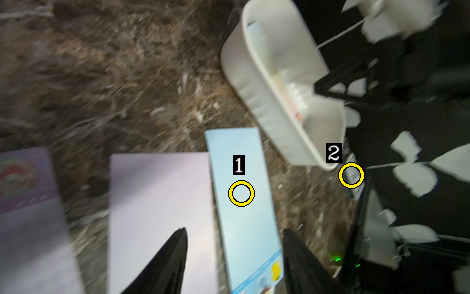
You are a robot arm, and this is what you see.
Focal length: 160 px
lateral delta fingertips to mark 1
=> Close to 1.4cm to the right.
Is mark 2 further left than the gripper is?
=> No
